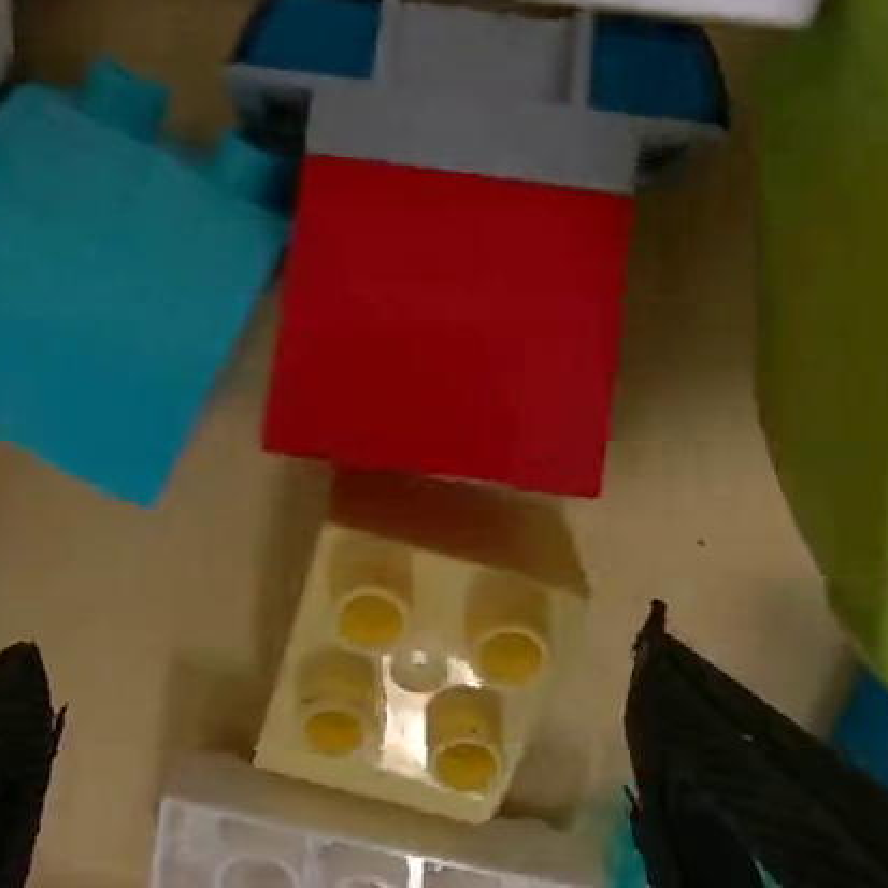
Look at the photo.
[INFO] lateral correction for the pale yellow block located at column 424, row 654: right
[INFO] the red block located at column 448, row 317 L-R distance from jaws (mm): 10 to the right
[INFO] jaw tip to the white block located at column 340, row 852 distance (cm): 5
